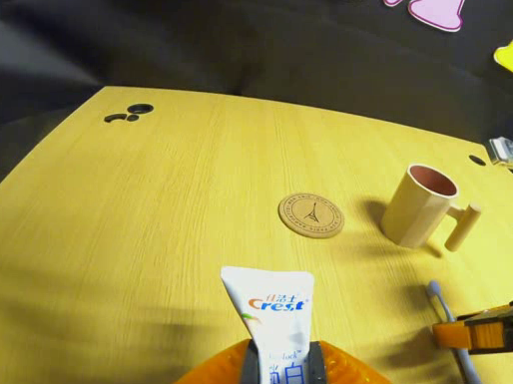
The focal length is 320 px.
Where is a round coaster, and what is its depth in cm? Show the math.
Pixel: (309, 211)
Endpoints: (279, 207), (343, 223)
Size in pixels = sqrt((343 - 279)^2 + (223 - 207)^2) = 66 px
Actual size: about 8.9 cm
Depth = focal length * actual size / size in pixels = 320 * 8.9 / 66 = 43.2 cm
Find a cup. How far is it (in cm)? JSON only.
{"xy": [420, 206], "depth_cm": 37.3}
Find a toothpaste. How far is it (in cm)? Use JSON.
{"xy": [269, 294], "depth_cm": 13.6}
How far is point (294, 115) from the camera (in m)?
0.684
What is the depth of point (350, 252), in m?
0.388
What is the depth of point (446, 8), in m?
0.520
